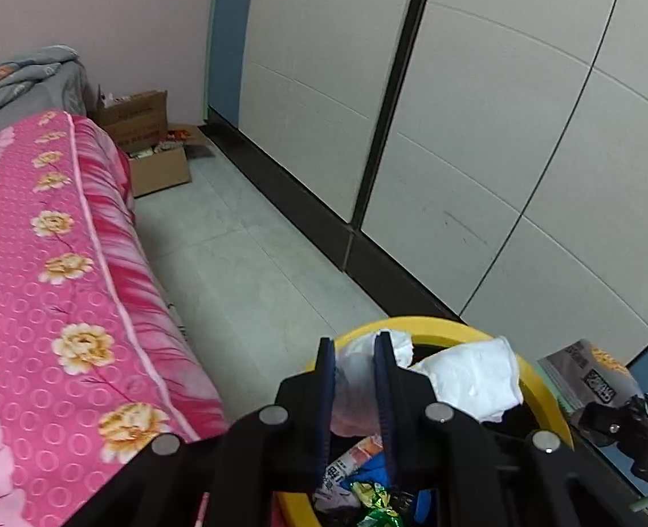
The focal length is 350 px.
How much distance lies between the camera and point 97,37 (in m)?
1.01

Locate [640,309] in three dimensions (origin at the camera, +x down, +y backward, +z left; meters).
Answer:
(0.084, -0.425, -0.554)

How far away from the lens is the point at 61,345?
0.21m

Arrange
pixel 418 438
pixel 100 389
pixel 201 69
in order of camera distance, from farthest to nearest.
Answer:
pixel 201 69 → pixel 100 389 → pixel 418 438

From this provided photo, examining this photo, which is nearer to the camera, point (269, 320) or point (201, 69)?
point (269, 320)

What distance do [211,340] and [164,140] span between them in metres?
0.89

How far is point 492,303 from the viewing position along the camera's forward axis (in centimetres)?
70.6

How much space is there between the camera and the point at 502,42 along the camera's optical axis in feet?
1.56

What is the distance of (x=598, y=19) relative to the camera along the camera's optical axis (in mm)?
318

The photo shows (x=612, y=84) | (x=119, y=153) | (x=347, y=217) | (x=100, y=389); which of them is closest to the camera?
(x=100, y=389)

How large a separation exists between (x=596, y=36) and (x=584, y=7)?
0.06m

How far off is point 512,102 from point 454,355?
0.58 metres

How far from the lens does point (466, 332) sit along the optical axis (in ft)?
1.08

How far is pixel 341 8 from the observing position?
72.0 cm

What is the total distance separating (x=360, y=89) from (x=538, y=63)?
0.45 meters

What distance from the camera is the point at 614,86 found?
351 mm

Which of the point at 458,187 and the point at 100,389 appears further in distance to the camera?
the point at 458,187

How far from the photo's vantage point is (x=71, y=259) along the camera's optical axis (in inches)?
10.55

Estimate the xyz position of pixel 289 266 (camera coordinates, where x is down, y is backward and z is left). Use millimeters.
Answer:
(8, -1129, 112)

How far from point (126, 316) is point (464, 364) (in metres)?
0.26

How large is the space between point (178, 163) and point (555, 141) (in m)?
1.32

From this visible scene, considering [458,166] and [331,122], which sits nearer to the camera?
[458,166]

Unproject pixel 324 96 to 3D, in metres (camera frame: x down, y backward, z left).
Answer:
(-0.463, -0.898, 0.005)
